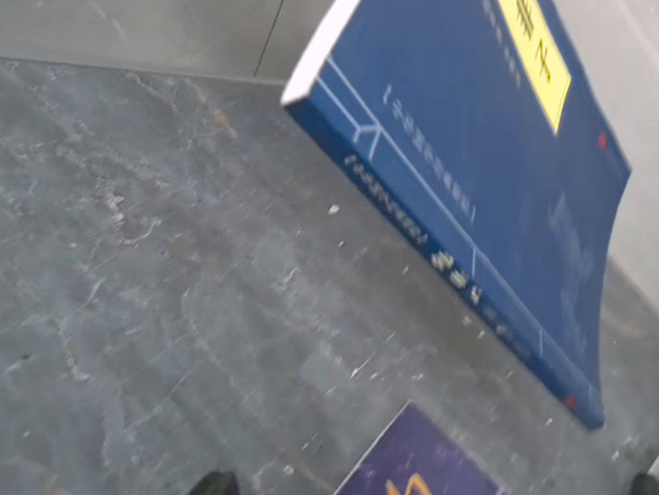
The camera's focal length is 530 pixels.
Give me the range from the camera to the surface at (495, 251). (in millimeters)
144mm, roughly.
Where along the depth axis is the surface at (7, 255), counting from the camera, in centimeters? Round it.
It's roughly 30cm from the lens.
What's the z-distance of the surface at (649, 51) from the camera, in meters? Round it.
0.51m or so.
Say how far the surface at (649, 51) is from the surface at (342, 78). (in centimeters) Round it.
About 55cm apart.
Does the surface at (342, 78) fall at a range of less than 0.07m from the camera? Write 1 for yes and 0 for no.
0
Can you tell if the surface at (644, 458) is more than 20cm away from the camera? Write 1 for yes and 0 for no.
1
